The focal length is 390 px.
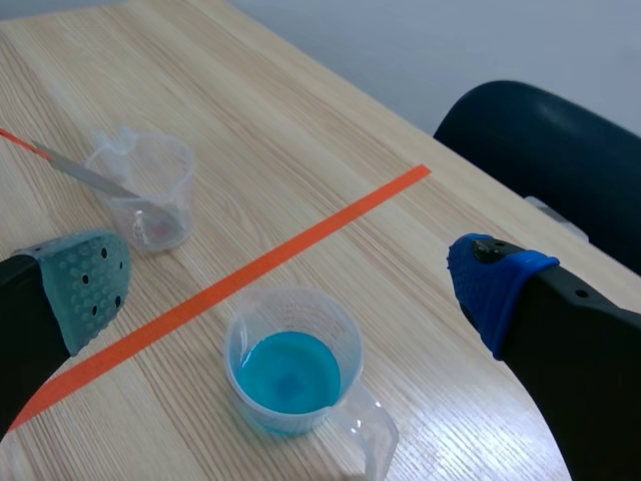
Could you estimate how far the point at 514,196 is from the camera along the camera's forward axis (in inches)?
20.37

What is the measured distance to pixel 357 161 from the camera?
20.70 inches

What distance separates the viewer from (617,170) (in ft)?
1.678

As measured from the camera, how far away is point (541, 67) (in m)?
0.982

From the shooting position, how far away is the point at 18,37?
61.8 cm

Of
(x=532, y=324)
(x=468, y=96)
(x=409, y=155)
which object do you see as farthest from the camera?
(x=468, y=96)

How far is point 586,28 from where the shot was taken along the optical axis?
908 millimetres

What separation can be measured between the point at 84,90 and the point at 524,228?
2.058ft

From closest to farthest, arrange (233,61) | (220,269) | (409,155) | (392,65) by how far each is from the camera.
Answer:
(220,269) → (409,155) → (233,61) → (392,65)

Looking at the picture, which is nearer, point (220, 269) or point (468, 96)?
point (220, 269)

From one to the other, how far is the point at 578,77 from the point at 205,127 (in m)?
0.982

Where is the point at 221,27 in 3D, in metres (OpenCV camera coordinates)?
(-0.194, -0.392, 0.722)

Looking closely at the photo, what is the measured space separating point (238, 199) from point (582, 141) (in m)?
0.470

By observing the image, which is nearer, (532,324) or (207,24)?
(532,324)

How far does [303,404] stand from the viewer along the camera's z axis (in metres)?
0.314

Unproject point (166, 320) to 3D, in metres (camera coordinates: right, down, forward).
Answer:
(-0.144, 0.074, 0.353)

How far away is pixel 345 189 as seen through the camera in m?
0.489

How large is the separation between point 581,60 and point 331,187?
2.895 ft

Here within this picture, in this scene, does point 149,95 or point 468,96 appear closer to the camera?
point 149,95

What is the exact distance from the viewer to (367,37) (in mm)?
923

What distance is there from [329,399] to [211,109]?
0.433m

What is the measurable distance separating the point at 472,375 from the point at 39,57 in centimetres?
73.7

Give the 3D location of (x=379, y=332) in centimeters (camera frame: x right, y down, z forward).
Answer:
(5.0, 8.9, 37.1)
